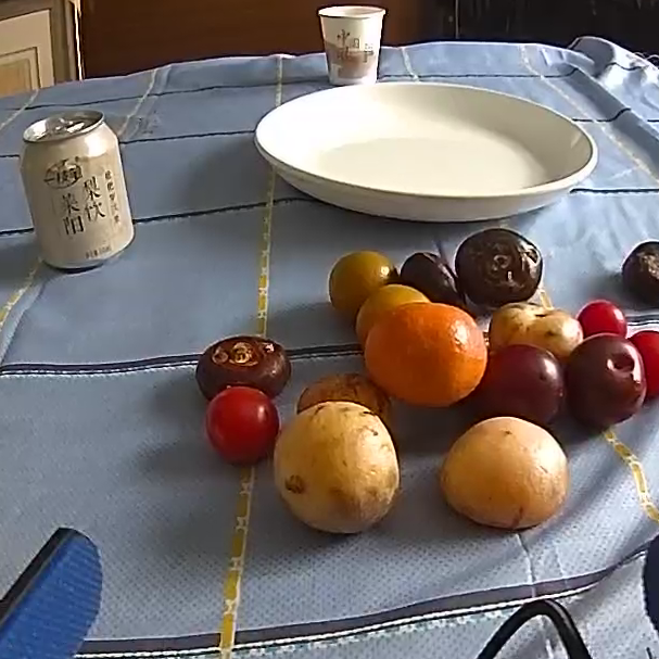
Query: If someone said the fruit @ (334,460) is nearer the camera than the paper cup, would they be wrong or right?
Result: right
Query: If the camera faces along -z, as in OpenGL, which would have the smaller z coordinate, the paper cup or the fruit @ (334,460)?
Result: the paper cup
